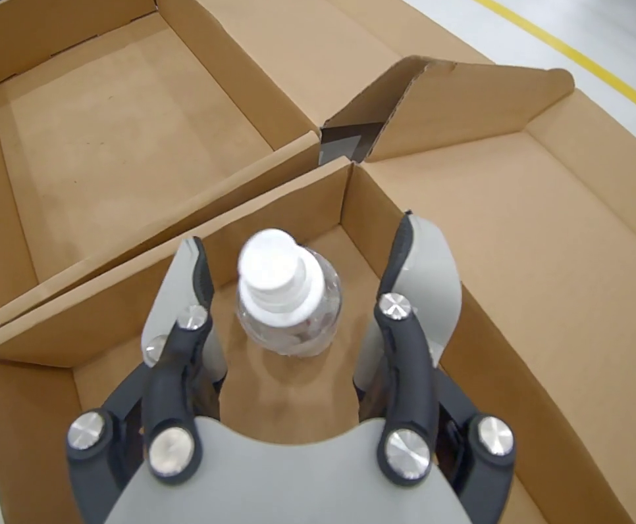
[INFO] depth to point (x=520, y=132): 27.1 centimetres
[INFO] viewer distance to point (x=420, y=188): 17.7 centimetres
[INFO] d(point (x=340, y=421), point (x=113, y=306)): 14.4 centimetres
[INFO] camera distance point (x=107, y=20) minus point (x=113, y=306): 13.7 centimetres
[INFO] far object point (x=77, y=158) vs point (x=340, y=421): point (x=77, y=158)
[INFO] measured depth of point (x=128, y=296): 16.5 centimetres
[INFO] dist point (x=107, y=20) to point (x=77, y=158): 18.3 centimetres
